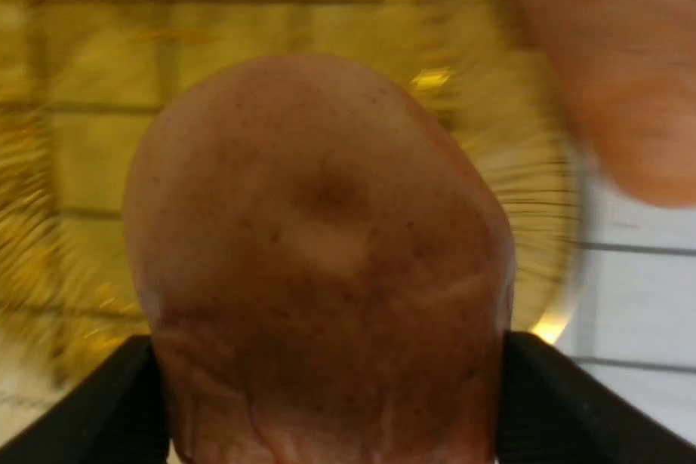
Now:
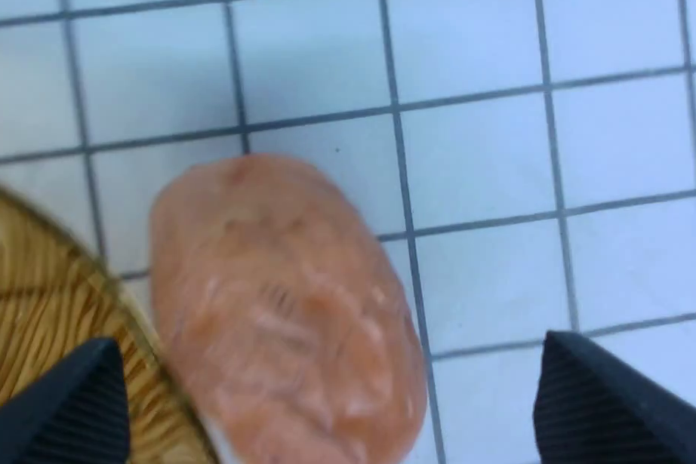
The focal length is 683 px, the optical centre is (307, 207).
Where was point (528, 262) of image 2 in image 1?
out of view
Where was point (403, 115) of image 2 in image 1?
out of view
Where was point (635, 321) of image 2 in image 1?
out of view
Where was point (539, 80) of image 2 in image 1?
out of view
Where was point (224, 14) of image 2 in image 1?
out of view
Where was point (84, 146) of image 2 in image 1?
out of view
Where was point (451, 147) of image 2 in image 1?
out of view
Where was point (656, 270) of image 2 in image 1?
out of view
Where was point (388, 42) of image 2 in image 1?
out of view
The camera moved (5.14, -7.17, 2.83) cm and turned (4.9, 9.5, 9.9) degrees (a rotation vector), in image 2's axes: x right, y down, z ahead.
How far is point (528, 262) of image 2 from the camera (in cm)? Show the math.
Match in image 1: out of view, so can't triangulate
Depth: about 21.2 cm
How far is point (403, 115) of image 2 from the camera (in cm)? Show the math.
Match in image 1: out of view, so can't triangulate
Depth: about 20.7 cm
